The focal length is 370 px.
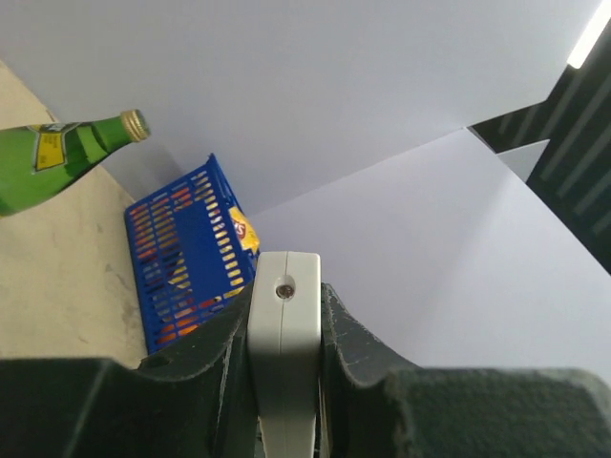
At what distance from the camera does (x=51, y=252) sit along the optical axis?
444 mm

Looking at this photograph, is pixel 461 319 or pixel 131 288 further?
pixel 461 319

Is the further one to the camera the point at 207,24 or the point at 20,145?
the point at 207,24

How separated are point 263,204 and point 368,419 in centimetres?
98.7

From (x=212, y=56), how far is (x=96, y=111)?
21.7 cm

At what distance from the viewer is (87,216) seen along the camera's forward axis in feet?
1.88

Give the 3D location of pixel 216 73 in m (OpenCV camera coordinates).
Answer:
(-0.169, -0.280, 0.655)

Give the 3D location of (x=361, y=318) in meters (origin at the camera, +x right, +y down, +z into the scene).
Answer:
(0.114, 0.197, 0.849)

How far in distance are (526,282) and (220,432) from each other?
3.025ft

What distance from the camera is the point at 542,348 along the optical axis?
30.15 inches

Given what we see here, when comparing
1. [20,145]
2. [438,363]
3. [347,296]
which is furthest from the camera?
[347,296]

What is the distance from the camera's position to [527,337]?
2.563ft

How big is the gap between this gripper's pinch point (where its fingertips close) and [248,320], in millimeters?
45

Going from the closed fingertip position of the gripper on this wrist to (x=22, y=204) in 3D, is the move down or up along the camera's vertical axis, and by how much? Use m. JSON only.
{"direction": "up", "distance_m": 0.048}

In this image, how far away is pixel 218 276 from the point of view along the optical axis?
0.61 meters

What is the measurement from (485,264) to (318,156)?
482 mm

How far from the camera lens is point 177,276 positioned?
63.3 cm

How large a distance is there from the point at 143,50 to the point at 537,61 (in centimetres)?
96.4

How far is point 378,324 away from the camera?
0.84m

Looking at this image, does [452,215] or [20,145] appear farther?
[452,215]

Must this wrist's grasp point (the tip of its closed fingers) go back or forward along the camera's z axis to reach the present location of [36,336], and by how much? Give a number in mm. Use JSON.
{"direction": "forward", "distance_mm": 218}

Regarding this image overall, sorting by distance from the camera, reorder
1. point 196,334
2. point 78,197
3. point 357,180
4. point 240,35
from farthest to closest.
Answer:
1. point 357,180
2. point 240,35
3. point 78,197
4. point 196,334

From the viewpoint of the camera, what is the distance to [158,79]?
62.3 cm

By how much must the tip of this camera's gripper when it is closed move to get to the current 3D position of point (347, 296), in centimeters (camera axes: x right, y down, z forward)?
(9.4, 12.7, 73.1)

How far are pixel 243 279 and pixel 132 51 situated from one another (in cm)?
39.6

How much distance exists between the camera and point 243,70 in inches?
26.42

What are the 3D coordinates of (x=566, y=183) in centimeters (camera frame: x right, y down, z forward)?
(199.9, -37.9, 288.3)
